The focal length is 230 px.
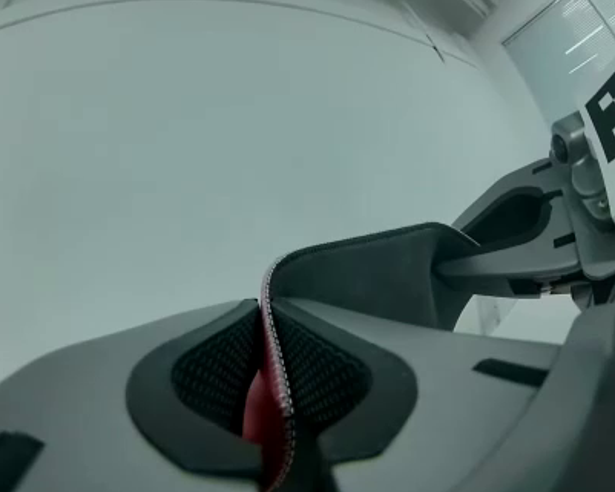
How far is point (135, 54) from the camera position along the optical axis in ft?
1.303

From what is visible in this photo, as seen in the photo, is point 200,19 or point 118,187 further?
point 200,19

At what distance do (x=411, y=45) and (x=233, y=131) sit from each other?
1371mm

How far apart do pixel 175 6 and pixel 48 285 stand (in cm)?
98.1

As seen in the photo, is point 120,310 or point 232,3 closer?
point 120,310

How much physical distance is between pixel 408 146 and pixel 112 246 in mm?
1006

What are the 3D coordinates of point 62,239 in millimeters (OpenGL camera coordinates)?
(-501, -19, -324)

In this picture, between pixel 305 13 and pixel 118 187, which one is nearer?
pixel 118 187

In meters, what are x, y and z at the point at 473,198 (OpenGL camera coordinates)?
(0.798, 0.186, -1.021)

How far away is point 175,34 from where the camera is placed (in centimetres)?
45.5

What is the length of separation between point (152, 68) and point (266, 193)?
499 mm

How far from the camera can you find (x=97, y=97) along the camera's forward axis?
1.158ft

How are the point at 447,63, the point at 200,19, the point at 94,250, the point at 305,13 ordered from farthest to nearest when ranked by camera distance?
the point at 447,63 → the point at 305,13 → the point at 200,19 → the point at 94,250

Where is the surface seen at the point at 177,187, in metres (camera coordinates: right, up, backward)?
(-0.290, 0.123, -0.451)

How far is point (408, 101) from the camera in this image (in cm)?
90.9

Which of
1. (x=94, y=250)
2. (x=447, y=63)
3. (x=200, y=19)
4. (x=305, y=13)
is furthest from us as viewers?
(x=447, y=63)

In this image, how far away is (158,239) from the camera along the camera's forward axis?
42.7 centimetres

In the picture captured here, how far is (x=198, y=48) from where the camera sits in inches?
19.32

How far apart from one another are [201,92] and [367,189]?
566mm

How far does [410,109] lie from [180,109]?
3.098 ft

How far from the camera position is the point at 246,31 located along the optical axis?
1.887 feet

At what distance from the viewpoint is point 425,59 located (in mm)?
1099

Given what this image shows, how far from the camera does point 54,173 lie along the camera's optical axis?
1.019 ft
